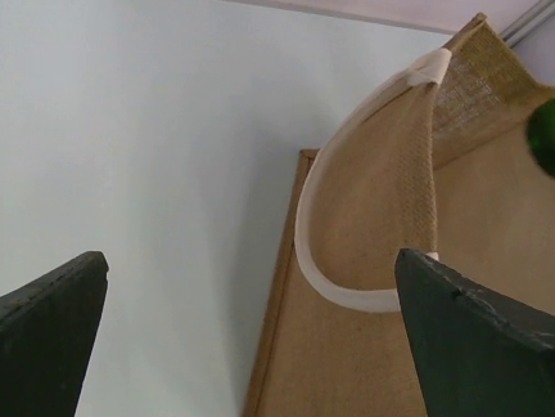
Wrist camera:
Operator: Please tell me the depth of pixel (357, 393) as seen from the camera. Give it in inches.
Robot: 12.7 in.
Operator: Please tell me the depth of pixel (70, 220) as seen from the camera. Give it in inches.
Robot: 17.5 in.
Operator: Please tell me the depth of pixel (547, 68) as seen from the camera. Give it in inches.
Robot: 36.4 in.
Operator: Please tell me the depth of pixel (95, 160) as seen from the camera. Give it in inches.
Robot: 18.9 in.
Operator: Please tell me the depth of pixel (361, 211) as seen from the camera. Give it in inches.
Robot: 13.9 in.
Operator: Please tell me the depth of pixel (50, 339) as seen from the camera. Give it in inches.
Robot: 4.3 in.
